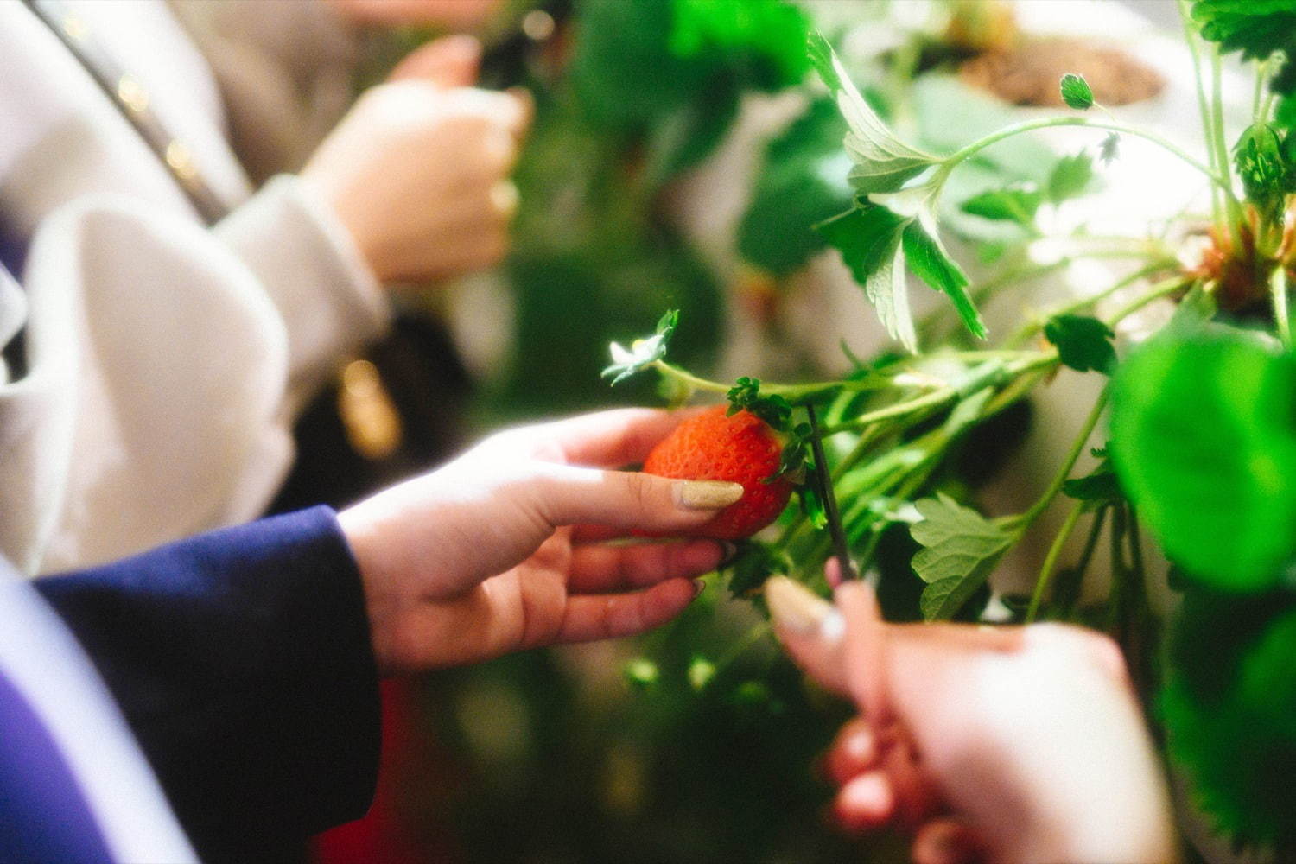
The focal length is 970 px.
Input: Can the hand, opened 0.92 in, get around the red strawberry at <727, 462>?
Output: no
